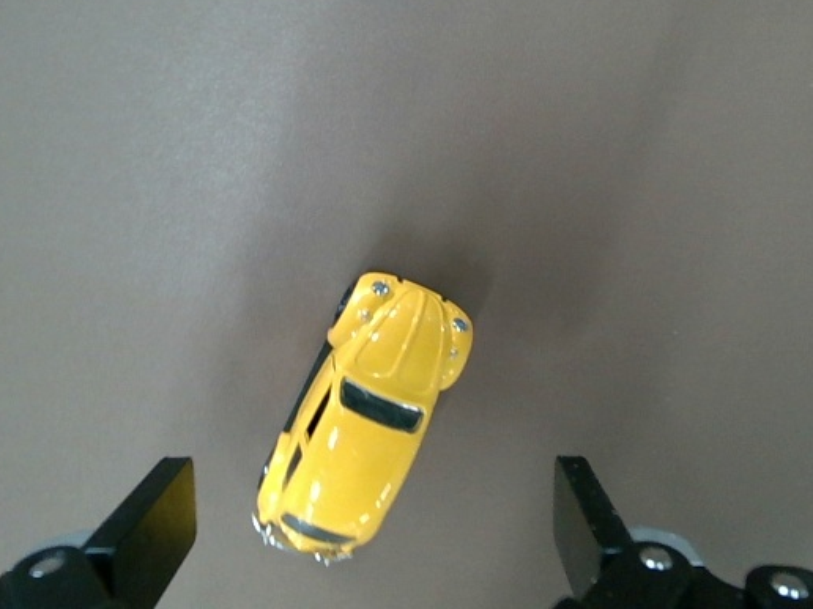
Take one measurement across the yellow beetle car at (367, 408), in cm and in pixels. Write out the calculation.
Real size ≈ 10.4 cm
Opposite edges: (301, 551), (423, 289)
Size in the image = sqrt((423 - 301)^2 + (551 - 289)^2) = 289 px
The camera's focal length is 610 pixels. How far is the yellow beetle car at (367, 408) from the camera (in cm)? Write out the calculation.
Distance from the camera = focal length * real size / size in the image = 610 * 10.4 / 289 = 22.0 cm
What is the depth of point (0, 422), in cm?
22.0
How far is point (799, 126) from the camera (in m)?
0.234
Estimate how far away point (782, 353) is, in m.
0.247
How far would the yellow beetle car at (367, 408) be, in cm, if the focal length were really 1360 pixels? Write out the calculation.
Distance from the camera = focal length * real size / size in the image = 1360 * 10.4 / 289 = 48.9 cm
